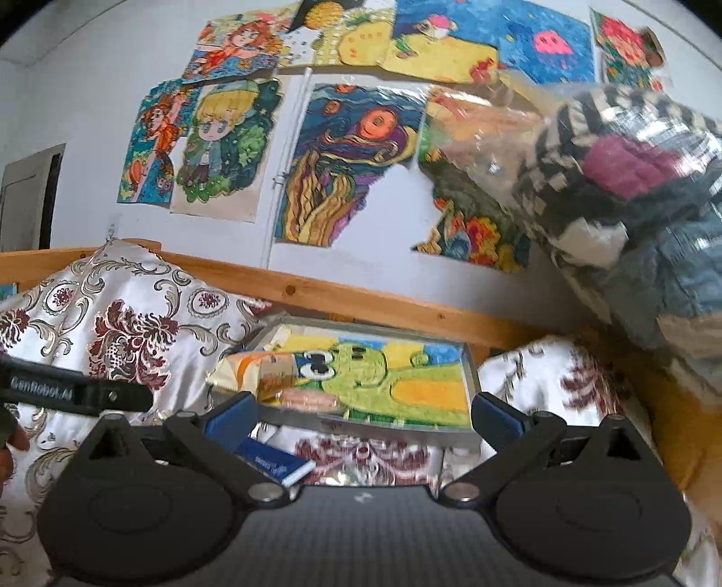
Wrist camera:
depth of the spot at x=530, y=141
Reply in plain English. From the lens, the spot at x=530, y=141 is about 40.1 cm away.
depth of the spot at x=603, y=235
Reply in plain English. From the lens, the spot at x=603, y=235 is about 31.8 cm away.
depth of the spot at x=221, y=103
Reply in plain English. From the lens, the spot at x=221, y=103 is about 65.6 cm away.
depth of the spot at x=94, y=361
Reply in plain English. From the lens, the spot at x=94, y=361 is about 33.8 cm away.
